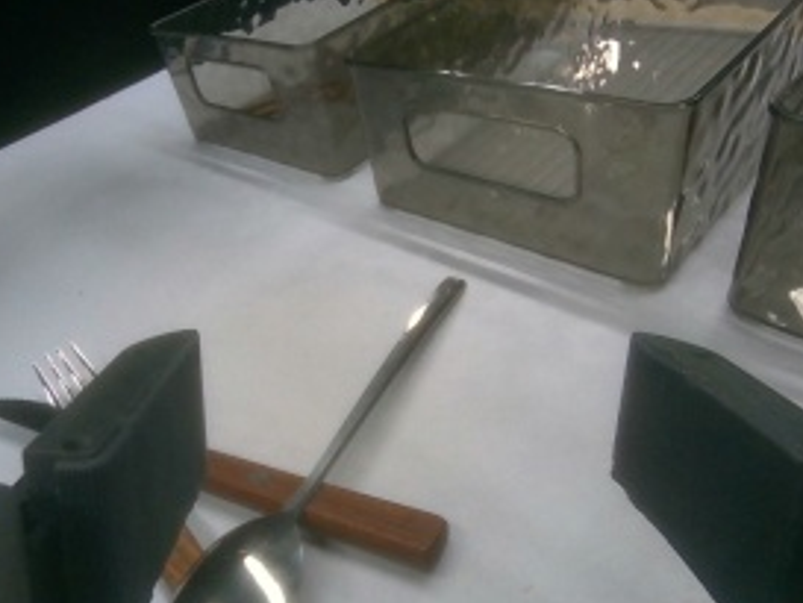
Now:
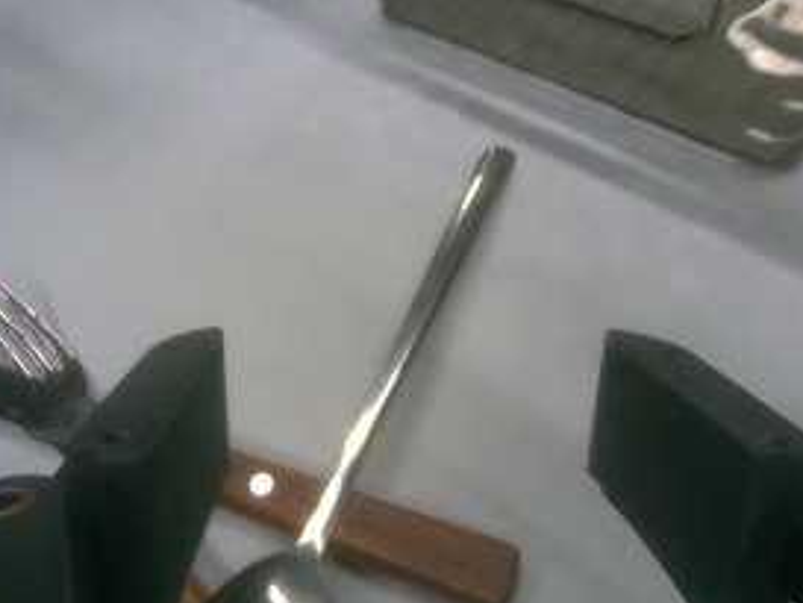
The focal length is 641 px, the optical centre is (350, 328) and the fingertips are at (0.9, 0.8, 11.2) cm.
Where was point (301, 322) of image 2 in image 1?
[299, 383]
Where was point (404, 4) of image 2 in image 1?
[395, 195]
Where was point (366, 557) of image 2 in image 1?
[330, 524]
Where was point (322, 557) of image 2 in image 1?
[297, 520]
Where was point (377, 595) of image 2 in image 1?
[338, 564]
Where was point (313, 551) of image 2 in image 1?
[290, 516]
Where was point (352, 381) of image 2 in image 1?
[332, 420]
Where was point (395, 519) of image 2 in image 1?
[355, 500]
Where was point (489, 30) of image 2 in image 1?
[452, 208]
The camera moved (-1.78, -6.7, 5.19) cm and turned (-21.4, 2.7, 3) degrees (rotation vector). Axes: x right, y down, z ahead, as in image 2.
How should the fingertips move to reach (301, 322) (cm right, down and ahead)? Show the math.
Match in image 1: (299, 383)
Lens distortion: small
Without the rotation = (299, 383) rotated by (21.4, -2.7, -3) degrees = (262, 142)
Shift in y = 142 - 322 = -180 px
Pixels from centre = 142 - 328 = -186 px
Depth = (focal length * move down - pixels from centre * move ahead) / shift = (641 * (-6.7) - (-186) * 5.19) / (-180) = (-4294.7 - (-965.34)) / (-180) = -3329.36 / (-180) = 18.5 cm
Right of the camera = (x - centre x) * depth / focal length = (301 - 350) * 18.5 / 641 = -1.4 cm
Down from the camera = (y - centre y) * depth / focal length = (322 - 328) * 18.5 / 641 = -0.2 cm
From the fingertips = (right, down, depth) - fingertips = (-1.4, -0.2, 18.5) - (0.9, 0.8, 11.2) = (-2.3, -1.0, 7.3) cm
Between the fingers? no
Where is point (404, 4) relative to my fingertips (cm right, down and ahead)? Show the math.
Match in image 1: (395, 195)
Lens distortion: small
Without the rotation = (395, 195) rotated by (21.4, -2.7, -3) degrees = (354, -91)
Shift in y = -91 - 4 = -95 px
Pixels from centre = -91 - 328 = -419 px
Depth = (focal length * move down - pixels from centre * move ahead) / shift = (641 * (-6.7) - (-419) * 5.19) / (-95) = (-4294.7 - (-2174.61)) / (-95) = -2120.09 / (-95) = 22.3 cm
Right of the camera = (x - centre x) * depth / focal length = (404 - 350) * 22.3 / 641 = 1.9 cm
Down from the camera = (y - centre y) * depth / focal length = (4 - 328) * 22.3 / 641 = -11.3 cm
From the fingertips = (right, down, depth) - fingertips = (1.9, -11.3, 22.3) - (0.9, 0.8, 11.2) = (1.0, -12.1, 11.1) cm
Between the fingers? no
